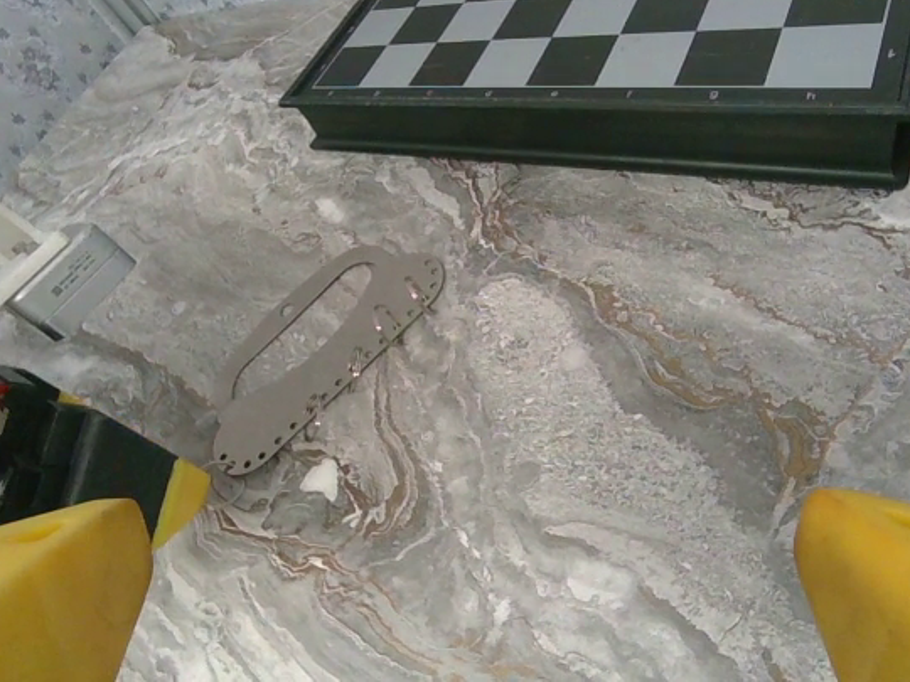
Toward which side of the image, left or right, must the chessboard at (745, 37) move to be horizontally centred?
left
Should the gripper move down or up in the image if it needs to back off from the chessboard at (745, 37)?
down
